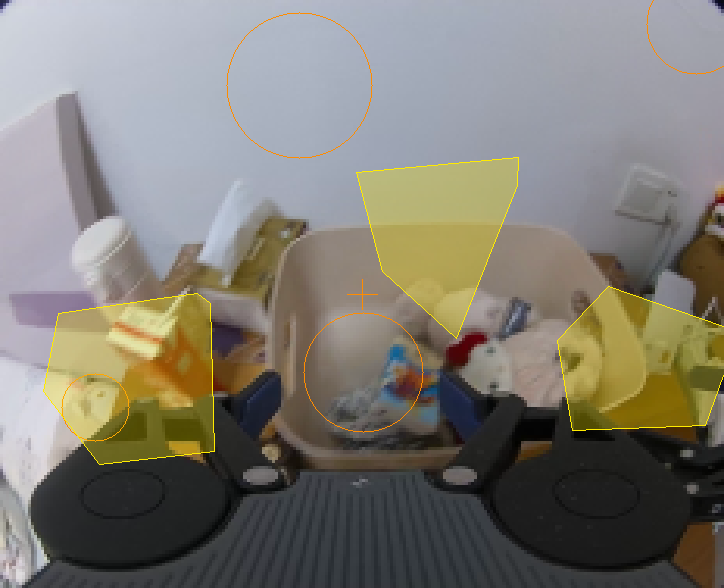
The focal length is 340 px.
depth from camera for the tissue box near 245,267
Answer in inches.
It's 14 inches away.
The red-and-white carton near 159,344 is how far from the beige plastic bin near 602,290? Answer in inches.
Estimated: 15 inches.
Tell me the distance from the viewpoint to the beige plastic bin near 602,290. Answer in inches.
Roughly 11 inches.
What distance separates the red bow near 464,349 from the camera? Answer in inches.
I'd estimate 11 inches.
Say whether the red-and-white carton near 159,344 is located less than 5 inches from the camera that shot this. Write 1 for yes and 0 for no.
0
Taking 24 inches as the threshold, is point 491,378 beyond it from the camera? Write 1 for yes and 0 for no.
0
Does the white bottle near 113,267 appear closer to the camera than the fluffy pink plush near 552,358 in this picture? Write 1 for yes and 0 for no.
1
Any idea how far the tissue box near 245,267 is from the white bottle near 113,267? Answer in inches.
Approximately 6 inches.
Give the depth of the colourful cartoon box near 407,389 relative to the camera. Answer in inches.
That's 9 inches.
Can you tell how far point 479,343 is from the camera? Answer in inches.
It's about 11 inches away.
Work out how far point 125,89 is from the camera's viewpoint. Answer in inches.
Around 11 inches.
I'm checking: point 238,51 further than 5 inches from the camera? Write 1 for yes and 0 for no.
1
